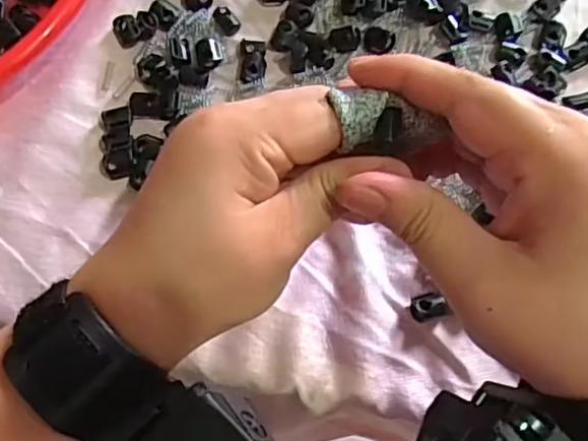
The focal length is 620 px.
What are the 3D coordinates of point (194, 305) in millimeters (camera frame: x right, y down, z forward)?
(-33, 28, 202)

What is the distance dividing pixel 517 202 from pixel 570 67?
0.16 metres

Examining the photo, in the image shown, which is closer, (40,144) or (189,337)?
(189,337)

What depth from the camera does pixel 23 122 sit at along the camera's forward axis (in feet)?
1.00

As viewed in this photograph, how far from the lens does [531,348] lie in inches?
7.63

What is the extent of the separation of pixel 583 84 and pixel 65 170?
0.876 feet

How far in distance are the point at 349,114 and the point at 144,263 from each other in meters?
0.09

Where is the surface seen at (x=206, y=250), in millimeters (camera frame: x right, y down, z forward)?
(-29, 10, 201)

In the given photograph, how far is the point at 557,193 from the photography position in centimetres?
18.9

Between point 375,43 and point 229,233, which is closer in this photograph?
point 229,233

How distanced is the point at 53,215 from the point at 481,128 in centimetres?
20.2

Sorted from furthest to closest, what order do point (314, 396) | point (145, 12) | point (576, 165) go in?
point (145, 12), point (314, 396), point (576, 165)

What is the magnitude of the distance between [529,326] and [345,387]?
110 millimetres

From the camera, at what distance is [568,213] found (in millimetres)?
188

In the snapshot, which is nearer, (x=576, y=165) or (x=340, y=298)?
(x=576, y=165)

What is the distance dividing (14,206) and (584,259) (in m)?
0.25

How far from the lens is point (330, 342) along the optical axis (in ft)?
0.93

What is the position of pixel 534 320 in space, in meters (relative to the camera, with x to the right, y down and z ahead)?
(0.072, 0.030, 0.191)

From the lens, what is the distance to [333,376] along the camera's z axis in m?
0.28

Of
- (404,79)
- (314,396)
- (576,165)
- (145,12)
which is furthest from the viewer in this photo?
(145,12)

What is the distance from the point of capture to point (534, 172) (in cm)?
19.3

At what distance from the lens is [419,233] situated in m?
0.21

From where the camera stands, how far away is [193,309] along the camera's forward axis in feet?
0.66
